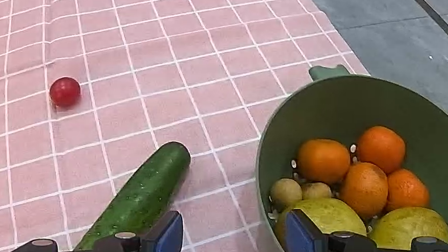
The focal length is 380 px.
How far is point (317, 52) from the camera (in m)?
0.432
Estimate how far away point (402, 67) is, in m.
1.056
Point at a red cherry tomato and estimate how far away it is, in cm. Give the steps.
Position in the image: (65, 92)
Endpoints: (65, 76), (65, 110)
Size in pixels = 110 - 76 = 34 px
True size ~ 3.2 cm
Distance = focal length * true size / size in pixels = 380 * 3.2 / 34 = 35.8 cm
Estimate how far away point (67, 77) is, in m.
0.344
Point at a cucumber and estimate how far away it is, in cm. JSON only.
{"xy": [140, 196], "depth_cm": 26.9}
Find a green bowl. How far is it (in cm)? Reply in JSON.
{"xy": [426, 114], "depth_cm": 30.3}
